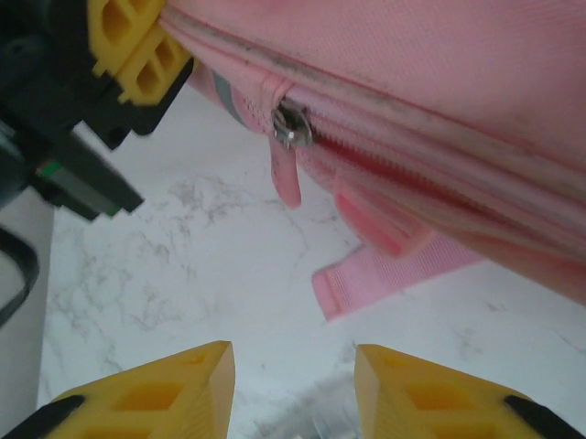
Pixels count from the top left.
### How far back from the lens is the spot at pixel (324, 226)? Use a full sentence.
The distance between the camera and the spot at pixel (324, 226) comes out to 8.0 inches.

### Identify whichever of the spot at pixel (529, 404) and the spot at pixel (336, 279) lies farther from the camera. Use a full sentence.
Of the spot at pixel (529, 404) and the spot at pixel (336, 279), the camera is farther from the spot at pixel (336, 279).

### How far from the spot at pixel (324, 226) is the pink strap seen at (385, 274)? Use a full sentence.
Measured point to point, the pink strap seen at (385, 274) and the spot at pixel (324, 226) are 1.8 inches apart.

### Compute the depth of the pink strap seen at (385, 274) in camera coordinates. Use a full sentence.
The picture puts the pink strap seen at (385, 274) at a depth of 7.0 inches.

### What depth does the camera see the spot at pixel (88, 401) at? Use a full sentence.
Seen from the camera, the spot at pixel (88, 401) lies at a depth of 2.5 inches.

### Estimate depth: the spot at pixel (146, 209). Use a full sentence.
The spot at pixel (146, 209) has a depth from the camera of 13.0 inches.

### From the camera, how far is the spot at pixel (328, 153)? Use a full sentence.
The camera is separated from the spot at pixel (328, 153) by 3.6 inches.

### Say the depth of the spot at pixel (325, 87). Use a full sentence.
In camera coordinates, the spot at pixel (325, 87) has a depth of 3.2 inches.

